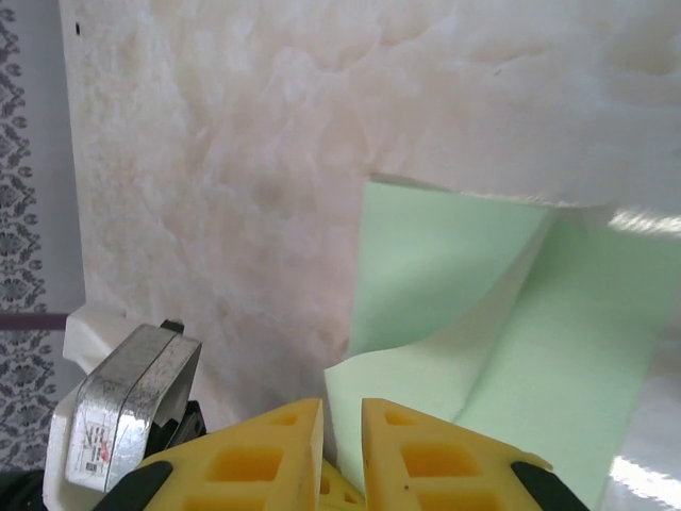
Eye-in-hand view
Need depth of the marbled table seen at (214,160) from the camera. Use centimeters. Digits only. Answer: 23.8
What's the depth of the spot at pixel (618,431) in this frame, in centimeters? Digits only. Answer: 10.5
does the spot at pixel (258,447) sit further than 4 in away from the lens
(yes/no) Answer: no
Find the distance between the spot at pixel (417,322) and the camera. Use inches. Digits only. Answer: 5.8
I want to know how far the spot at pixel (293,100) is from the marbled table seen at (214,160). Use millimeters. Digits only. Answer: 77
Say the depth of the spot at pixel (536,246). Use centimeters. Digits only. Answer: 11.5
